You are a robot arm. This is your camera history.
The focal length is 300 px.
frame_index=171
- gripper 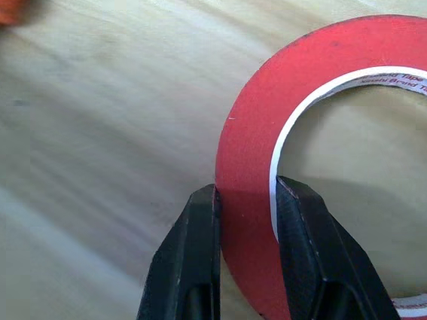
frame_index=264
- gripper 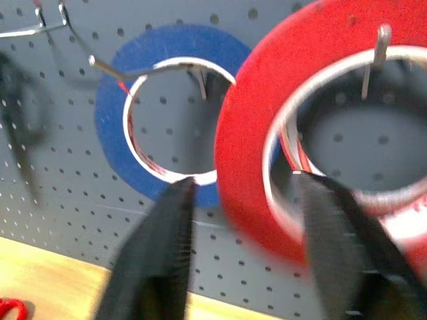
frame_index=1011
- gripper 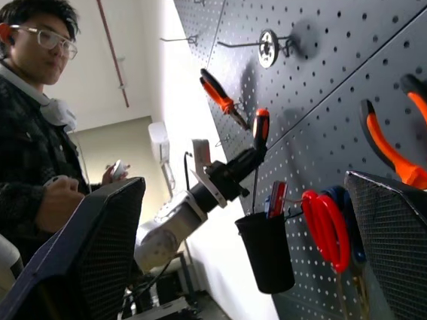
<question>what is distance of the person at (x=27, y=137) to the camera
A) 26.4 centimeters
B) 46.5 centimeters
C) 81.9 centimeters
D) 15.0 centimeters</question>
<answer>C</answer>
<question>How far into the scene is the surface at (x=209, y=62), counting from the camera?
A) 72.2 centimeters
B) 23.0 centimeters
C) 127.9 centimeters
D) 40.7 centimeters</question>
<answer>A</answer>
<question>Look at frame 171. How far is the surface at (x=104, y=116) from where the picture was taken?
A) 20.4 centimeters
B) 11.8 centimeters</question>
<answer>B</answer>
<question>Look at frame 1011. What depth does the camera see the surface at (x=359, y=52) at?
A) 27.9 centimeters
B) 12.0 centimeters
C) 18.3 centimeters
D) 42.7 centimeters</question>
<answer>A</answer>
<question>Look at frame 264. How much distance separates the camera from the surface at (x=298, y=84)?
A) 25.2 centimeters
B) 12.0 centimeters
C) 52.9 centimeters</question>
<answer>B</answer>
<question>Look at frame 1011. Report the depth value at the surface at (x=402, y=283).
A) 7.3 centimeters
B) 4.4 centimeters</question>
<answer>A</answer>
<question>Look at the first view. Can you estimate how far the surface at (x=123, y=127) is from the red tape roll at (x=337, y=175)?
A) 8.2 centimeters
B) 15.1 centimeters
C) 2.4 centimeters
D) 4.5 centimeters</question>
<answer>A</answer>
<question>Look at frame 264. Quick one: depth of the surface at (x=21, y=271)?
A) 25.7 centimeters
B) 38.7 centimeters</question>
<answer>B</answer>
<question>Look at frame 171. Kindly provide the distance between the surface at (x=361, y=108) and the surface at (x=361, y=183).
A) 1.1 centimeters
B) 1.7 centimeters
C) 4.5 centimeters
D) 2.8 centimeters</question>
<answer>D</answer>
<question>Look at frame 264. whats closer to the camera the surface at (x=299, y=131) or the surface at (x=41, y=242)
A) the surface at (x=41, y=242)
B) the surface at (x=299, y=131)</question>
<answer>B</answer>
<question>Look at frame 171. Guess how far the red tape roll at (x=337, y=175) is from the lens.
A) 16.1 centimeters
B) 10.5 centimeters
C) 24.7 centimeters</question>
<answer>B</answer>
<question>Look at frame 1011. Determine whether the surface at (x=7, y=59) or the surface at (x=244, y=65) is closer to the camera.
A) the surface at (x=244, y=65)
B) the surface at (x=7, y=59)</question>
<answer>A</answer>
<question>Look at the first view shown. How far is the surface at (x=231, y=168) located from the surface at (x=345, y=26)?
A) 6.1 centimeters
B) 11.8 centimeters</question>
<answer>A</answer>
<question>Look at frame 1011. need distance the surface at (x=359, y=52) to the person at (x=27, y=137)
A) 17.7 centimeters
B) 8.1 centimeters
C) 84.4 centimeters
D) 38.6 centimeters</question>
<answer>C</answer>
